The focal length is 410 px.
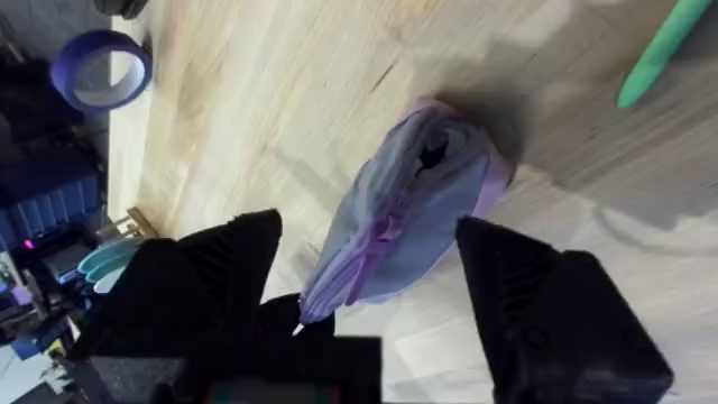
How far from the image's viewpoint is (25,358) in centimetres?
483.6

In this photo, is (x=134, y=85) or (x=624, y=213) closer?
(x=624, y=213)

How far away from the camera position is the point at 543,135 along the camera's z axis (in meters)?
0.239

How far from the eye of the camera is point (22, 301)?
4.682m

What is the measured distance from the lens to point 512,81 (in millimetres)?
235

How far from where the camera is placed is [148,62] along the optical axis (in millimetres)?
473

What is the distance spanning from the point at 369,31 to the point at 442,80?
6.1 cm

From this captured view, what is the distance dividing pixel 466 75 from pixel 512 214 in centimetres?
9.8

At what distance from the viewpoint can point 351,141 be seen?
0.337 m

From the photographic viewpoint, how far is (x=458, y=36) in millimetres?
241

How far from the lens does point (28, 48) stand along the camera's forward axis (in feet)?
11.704

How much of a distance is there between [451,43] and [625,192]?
0.130 meters

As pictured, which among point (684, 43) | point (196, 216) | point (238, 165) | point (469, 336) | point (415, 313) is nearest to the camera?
point (684, 43)

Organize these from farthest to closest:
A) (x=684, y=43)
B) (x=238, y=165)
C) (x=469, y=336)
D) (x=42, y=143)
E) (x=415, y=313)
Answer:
(x=42, y=143), (x=238, y=165), (x=415, y=313), (x=469, y=336), (x=684, y=43)

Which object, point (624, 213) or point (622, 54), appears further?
point (624, 213)

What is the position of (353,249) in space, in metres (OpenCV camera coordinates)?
(-0.005, 0.030, 0.226)

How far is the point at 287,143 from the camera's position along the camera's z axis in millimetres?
389

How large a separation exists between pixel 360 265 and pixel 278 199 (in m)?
0.238

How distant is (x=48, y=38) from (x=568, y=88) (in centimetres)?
410.4

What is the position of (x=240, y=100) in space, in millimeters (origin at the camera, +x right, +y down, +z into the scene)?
(-120, -94, 404)

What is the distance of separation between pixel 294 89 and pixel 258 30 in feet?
0.183

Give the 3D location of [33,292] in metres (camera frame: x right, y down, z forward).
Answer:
(-3.735, 1.096, 4.637)

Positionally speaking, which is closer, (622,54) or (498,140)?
(622,54)
